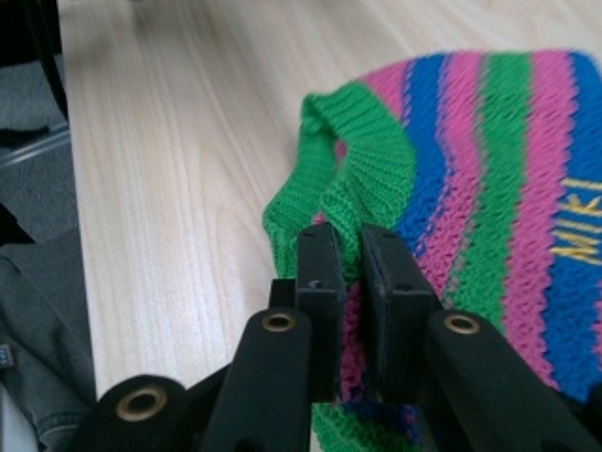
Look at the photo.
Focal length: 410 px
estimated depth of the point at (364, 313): 9.2 cm.
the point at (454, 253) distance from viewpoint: 11.7 cm.
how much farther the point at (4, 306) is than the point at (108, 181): 8.0 cm.
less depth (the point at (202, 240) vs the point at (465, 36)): The point at (202, 240).
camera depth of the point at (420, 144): 15.0 cm.
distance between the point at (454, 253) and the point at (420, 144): 5.1 cm.
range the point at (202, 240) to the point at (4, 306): 20.4 cm.
